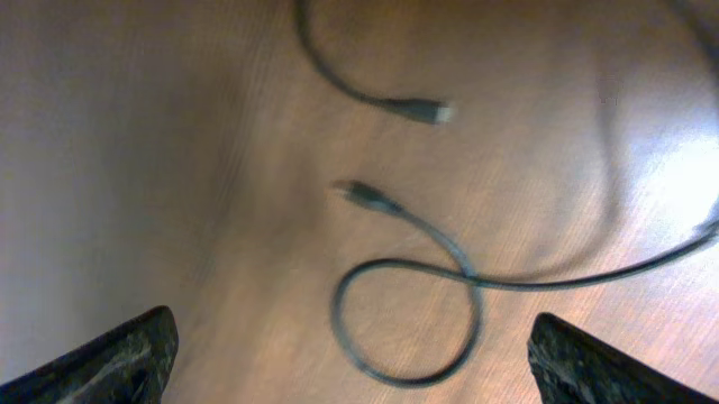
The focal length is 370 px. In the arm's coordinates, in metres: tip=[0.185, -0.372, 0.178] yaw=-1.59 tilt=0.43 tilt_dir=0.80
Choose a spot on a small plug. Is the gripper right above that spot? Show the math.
Small plug: at (357, 192)
Spot straight below the gripper: (438, 213)
Gap right in the picture ~ -0.062 m
Gap up in the picture ~ 0.013 m
Picture right, in the arm's axes = (cos(yaw), sin(yaw)) = (cos(-1.59), sin(-1.59)) = (-0.019, -1.000)
Picture up, in the arm's axes = (-sin(yaw), cos(yaw)) = (1.000, -0.019)
Move = gap right * picture right + gap up * picture up = -0.062 * (-0.019, -1.000) + 0.013 * (1.000, -0.019) = (0.014, 0.062) m
Target = tip + move = (0.185, -0.372) + (0.014, 0.062) = (0.199, -0.310) m
Length of the move = sqrt(0.014**2 + 0.062**2) = 0.064 m
Lined up (within 0.02 m)? 0.064 >= 0.02, so no
